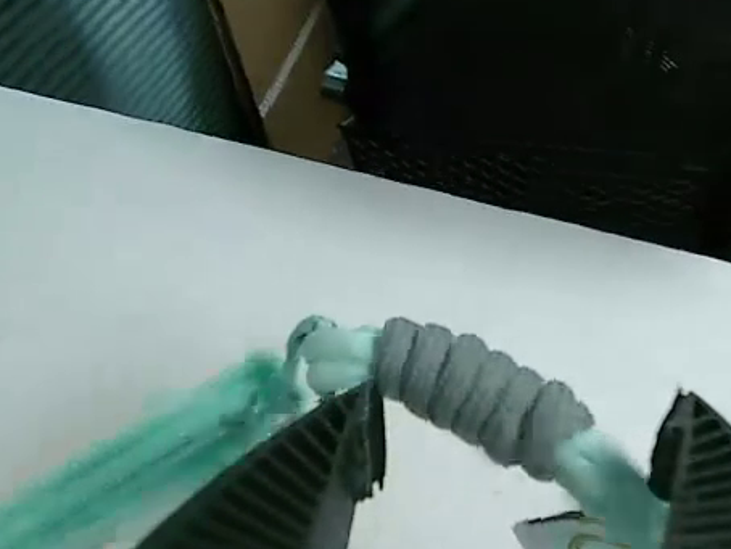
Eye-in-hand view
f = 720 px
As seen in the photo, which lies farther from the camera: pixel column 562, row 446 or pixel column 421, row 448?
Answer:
Pixel column 421, row 448
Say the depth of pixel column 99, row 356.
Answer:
Approximately 46.1 cm
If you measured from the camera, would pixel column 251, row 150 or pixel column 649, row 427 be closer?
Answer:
Pixel column 649, row 427
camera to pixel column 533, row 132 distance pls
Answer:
Approximately 60.8 cm
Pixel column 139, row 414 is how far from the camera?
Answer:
Approximately 43.4 cm
